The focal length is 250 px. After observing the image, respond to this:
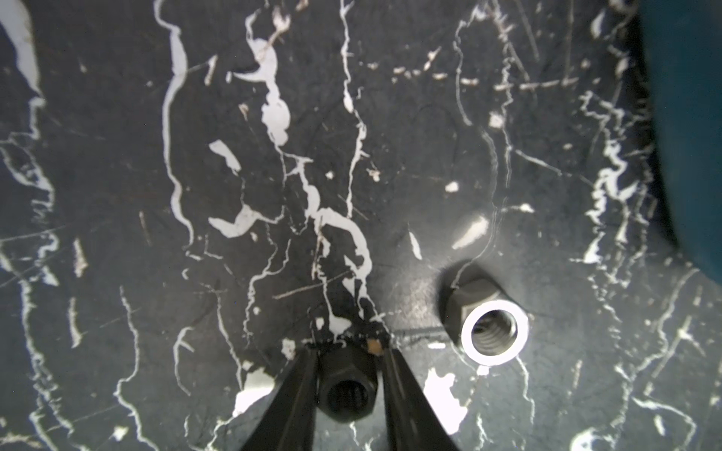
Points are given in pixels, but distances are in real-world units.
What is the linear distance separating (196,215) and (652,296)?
0.169 meters

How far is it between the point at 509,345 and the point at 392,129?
0.078 meters

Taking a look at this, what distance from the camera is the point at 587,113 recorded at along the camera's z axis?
0.081 m

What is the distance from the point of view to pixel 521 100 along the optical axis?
7.9 cm

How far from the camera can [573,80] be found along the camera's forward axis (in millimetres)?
79

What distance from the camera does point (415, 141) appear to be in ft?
0.263

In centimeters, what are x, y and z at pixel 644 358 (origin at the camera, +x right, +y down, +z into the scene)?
(11.9, 5.3, 10.3)

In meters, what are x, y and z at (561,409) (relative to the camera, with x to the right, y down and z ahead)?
(0.088, 0.075, 0.106)

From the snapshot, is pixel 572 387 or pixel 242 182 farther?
pixel 572 387

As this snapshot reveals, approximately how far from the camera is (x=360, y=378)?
0.085 meters

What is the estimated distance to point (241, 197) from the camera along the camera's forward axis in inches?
3.19

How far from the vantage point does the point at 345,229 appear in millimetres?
85

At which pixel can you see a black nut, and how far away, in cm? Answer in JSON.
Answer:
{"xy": [345, 395], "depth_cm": 9.1}

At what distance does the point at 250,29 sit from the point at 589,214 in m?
0.124

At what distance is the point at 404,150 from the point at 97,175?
0.095 m

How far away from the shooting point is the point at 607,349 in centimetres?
10.1

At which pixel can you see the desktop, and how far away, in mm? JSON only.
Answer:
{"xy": [117, 156], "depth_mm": 76}

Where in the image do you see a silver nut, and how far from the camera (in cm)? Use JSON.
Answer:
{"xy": [494, 333], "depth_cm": 9.1}
